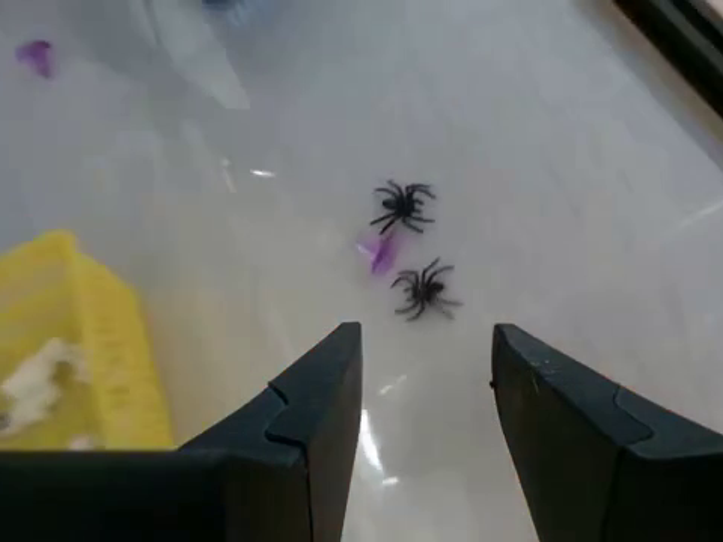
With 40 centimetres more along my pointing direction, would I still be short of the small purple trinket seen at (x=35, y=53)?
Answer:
No.
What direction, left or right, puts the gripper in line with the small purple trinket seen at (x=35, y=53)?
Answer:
Left.
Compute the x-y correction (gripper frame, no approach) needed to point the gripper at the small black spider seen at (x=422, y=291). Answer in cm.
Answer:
Right 0.3 centimetres, down 3.7 centimetres.
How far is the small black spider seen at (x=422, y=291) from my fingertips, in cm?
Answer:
12.6 centimetres.
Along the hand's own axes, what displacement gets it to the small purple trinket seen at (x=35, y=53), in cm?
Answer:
Left 25.3 centimetres, up 7.7 centimetres, forward 26.2 centimetres.
